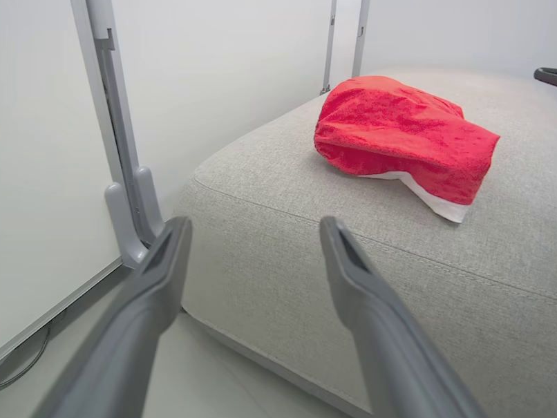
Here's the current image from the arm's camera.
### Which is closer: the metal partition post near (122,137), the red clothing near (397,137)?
Between the metal partition post near (122,137) and the red clothing near (397,137), the lens is nearest to the red clothing.

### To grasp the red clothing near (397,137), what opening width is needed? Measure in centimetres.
The real width of the red clothing near (397,137) is roughly 11.0 centimetres.

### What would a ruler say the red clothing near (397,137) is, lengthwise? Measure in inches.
Tip to tip, the red clothing near (397,137) measures about 7.4 inches.

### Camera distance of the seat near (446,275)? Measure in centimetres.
Seen from the camera, the seat near (446,275) lies at a depth of 29.9 centimetres.

